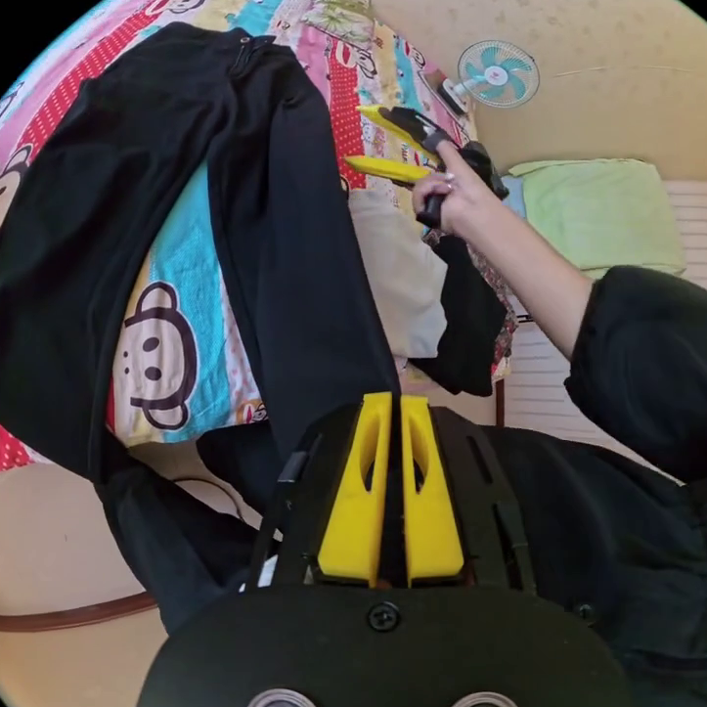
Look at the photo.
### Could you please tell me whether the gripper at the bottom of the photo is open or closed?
The gripper at the bottom is almost fully closed, with only a narrow gap between its jaws.

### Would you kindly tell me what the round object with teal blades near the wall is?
It is a small electric fan.

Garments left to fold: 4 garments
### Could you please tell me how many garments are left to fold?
4 garments

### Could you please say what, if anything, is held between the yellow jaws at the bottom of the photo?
Nothing that can be seen.

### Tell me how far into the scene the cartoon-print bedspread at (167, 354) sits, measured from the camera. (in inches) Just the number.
16.1

